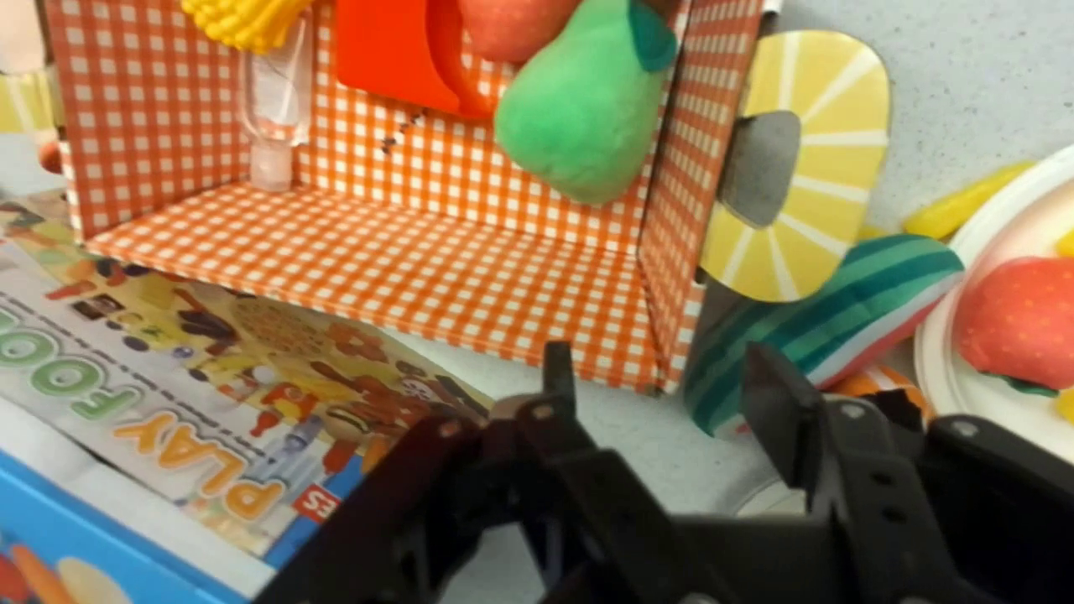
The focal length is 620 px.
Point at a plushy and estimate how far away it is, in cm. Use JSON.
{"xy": [583, 110], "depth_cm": 22.9}
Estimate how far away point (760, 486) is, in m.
0.34
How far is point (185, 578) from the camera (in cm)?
20.9
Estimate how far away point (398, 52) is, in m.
0.27
